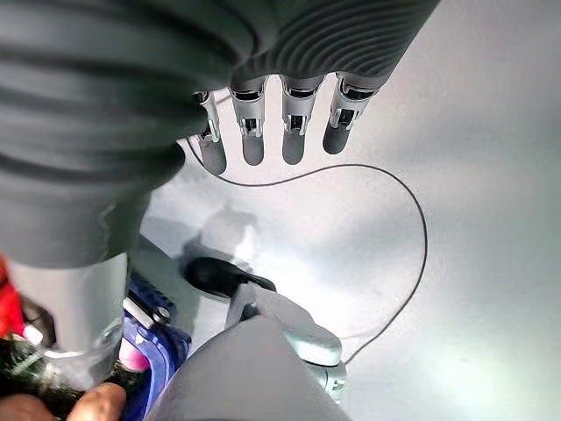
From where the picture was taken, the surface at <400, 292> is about 60.1 cm away.
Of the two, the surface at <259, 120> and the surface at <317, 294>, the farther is the surface at <317, 294>.
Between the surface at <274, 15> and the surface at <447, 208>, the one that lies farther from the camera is the surface at <447, 208>.
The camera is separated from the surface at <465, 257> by 62.0 cm.
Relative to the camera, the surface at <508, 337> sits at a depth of 61.0 cm.
